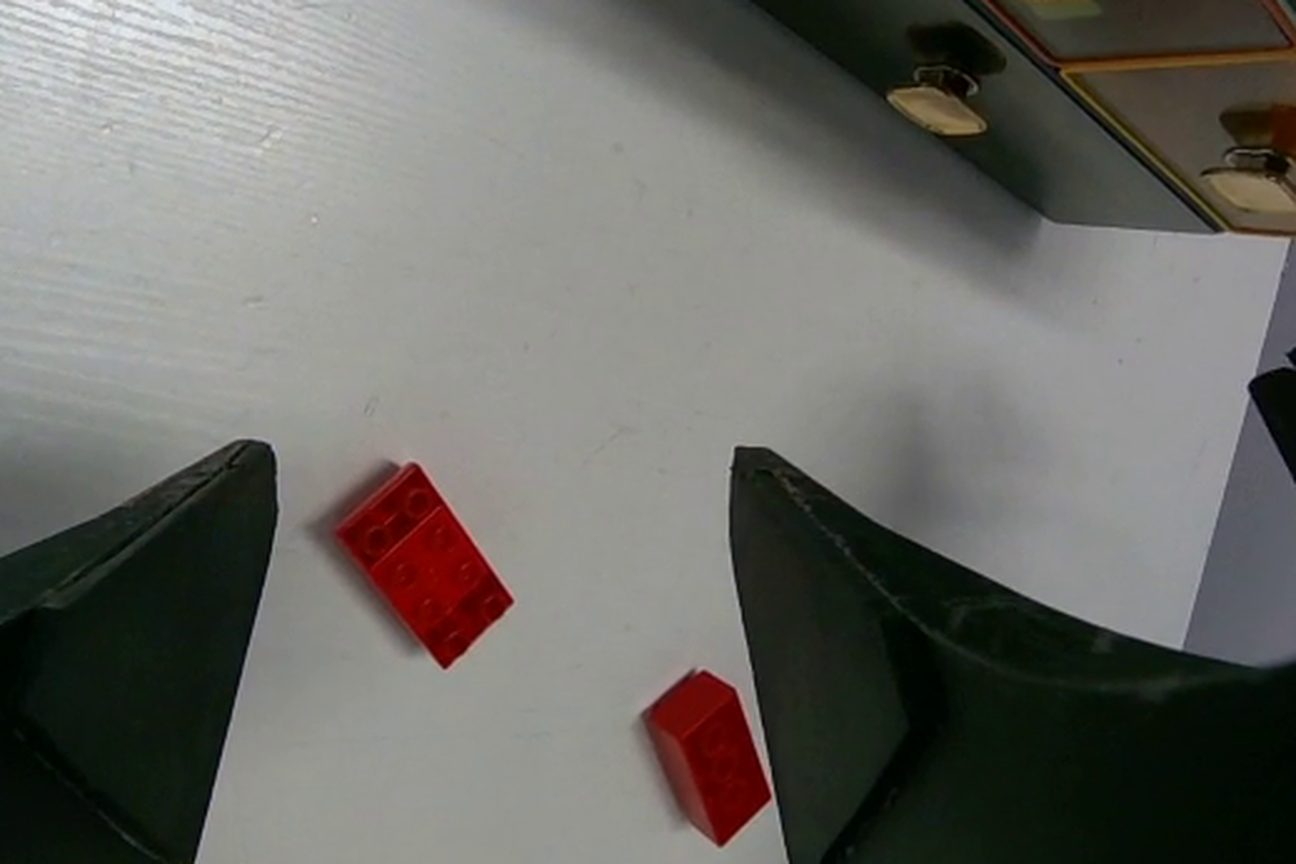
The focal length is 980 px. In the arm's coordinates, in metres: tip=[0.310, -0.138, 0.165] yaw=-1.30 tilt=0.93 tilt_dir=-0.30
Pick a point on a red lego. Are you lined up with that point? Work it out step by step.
Red lego: pixel (697, 727)
Going straight down, the gripper lands at: (197, 353)
Gap right in the image ≈ 0.177 m
Gap up in the image ≈ -0.158 m
Image right, in the arm's axes = (cos(yaw), sin(yaw)) = (cos(-1.30), sin(-1.30)) = (0.267, -0.964)
Image up, in the arm's axes = (-sin(yaw), cos(yaw)) = (0.964, 0.267)
Move = gap right × image right + gap up × image up = 0.177 × (0.267, -0.964) + (-0.158) × (0.964, 0.267) = (-0.105, -0.213) m
New position = tip + move = (0.310, -0.138) + (-0.105, -0.213) = (0.205, -0.351) m
Distance to move = √((-0.105)² + (-0.213)²) = 0.237 m
Lined up (within 0.02 m)? 0.237 ≥ 0.02, so no
